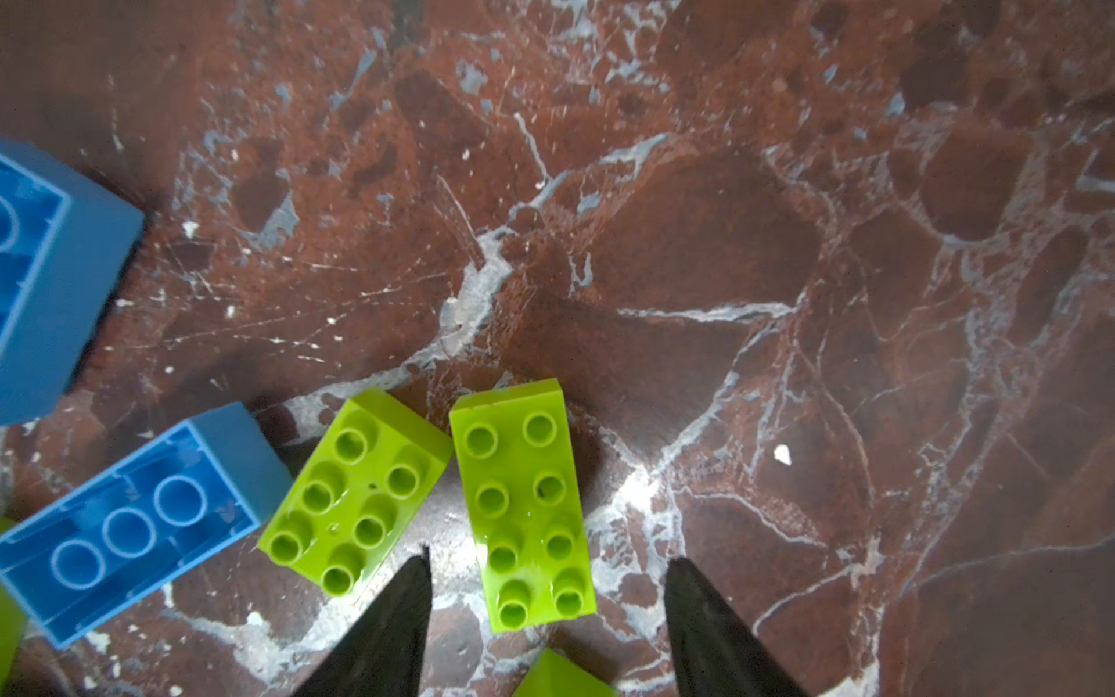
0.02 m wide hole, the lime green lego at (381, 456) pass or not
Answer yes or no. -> No.
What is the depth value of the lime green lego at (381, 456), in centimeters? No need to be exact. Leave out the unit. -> 11
